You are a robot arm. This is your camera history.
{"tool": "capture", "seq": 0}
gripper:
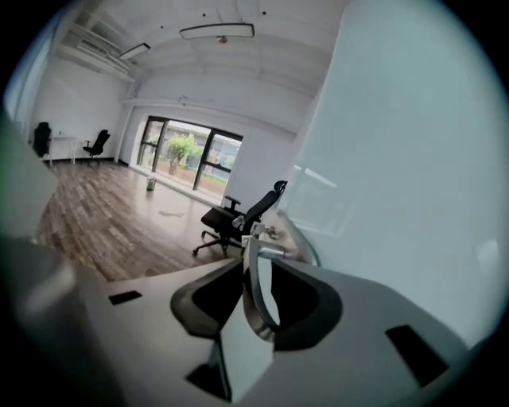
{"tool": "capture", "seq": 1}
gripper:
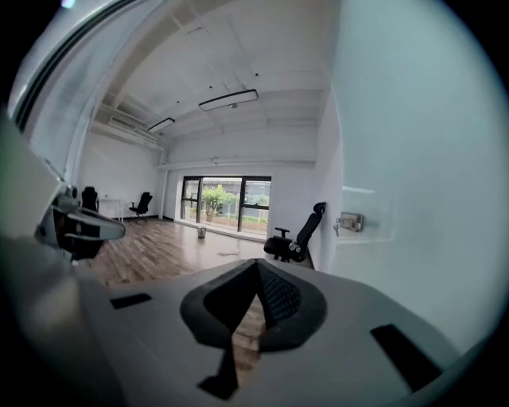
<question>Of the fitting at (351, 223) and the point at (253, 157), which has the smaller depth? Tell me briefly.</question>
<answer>the fitting at (351, 223)</answer>
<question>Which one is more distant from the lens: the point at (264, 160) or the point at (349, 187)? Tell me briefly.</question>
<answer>The point at (264, 160) is further away.</answer>
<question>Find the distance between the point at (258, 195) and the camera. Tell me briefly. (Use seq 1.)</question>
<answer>Depth: 10.8 feet.</answer>
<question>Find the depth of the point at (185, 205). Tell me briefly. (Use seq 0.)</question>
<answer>7.4 feet.</answer>
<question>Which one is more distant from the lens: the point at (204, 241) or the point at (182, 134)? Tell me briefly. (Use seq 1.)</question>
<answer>I think the point at (182, 134).</answer>
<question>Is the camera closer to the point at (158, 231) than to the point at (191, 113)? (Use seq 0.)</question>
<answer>yes</answer>
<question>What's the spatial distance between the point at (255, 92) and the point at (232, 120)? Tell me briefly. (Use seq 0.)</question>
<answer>I'd say 2.5 feet.</answer>
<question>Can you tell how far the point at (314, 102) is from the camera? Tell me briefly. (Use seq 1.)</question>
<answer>The point at (314, 102) sits about 6.2 feet away.</answer>
